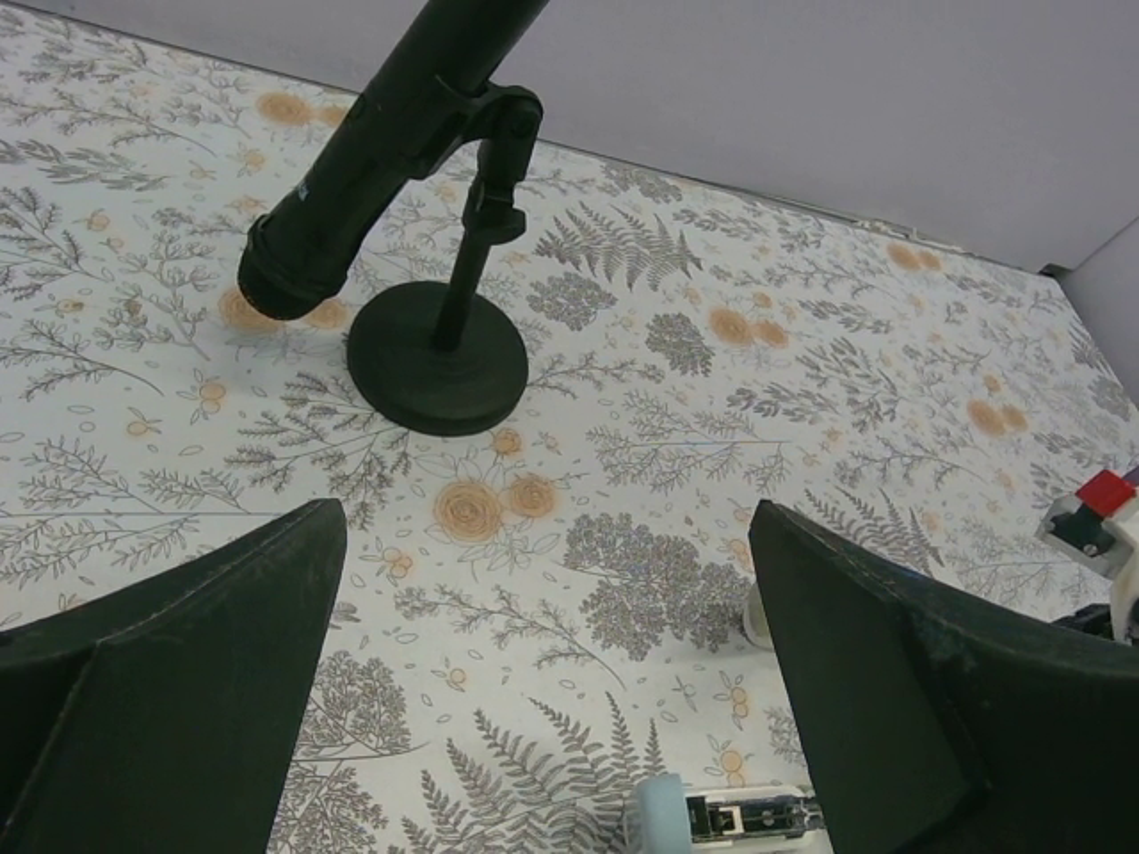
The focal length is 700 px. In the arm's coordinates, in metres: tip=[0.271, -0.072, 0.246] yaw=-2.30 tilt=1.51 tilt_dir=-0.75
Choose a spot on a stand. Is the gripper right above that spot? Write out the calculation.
Stand: at (436, 356)
Going straight down, the gripper lands at: (378, 742)
Error right in the image ≈ -0.001 m
Error up in the image ≈ 0.217 m
Image right, in the arm's axes = (cos(yaw), sin(yaw)) = (cos(-2.30), sin(-2.30)) = (-0.666, -0.746)
Image up, in the arm's axes = (-sin(yaw), cos(yaw)) = (0.746, -0.666)
Move = error right × image right + error up × image up = -0.001 × (-0.666, -0.746) + 0.217 × (0.746, -0.666) = (0.163, -0.144) m
Goal = tip + move = (0.271, -0.072) + (0.163, -0.144) = (0.434, -0.216) m
Distance to move = √(0.163² + (-0.144)²) = 0.217 m
Lined up (within 0.02 m)? 0.217 ≥ 0.02, so no
